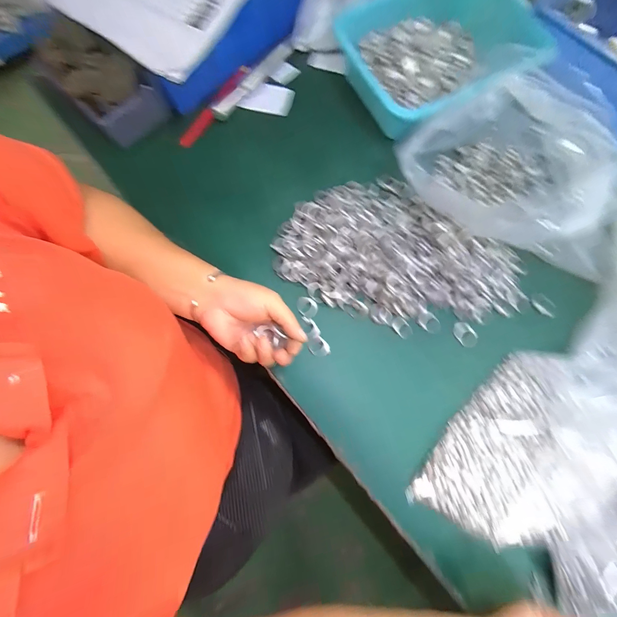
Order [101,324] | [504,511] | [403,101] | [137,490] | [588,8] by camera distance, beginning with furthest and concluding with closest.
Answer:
[588,8] > [403,101] > [504,511] > [101,324] > [137,490]

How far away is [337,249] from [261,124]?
0.840 ft

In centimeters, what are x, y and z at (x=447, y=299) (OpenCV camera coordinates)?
(18.0, -1.2, 36.7)

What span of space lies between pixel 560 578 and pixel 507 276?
0.332 m

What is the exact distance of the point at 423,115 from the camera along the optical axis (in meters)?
0.357

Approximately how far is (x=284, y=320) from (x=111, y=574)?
20.9cm

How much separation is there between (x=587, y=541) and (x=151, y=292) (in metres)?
0.502

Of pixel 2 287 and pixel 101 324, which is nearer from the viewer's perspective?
pixel 2 287

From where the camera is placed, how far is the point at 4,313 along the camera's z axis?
0.155 m

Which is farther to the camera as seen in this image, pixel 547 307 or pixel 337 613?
pixel 547 307

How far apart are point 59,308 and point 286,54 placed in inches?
19.61

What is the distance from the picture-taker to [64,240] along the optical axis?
0.737ft

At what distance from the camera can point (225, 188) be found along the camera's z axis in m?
0.483

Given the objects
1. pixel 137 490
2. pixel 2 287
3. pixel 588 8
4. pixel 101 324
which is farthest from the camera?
pixel 588 8

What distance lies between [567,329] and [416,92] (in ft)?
1.186

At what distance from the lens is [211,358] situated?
366 millimetres

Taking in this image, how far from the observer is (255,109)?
44.4 centimetres

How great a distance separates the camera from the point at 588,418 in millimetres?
290

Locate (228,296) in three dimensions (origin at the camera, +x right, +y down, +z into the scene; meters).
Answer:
(-0.081, -0.012, 0.283)

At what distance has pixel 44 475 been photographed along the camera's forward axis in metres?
0.138

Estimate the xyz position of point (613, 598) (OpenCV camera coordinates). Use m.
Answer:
(0.290, 0.275, 0.273)

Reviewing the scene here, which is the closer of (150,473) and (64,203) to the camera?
(150,473)

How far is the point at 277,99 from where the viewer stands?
1.483 ft
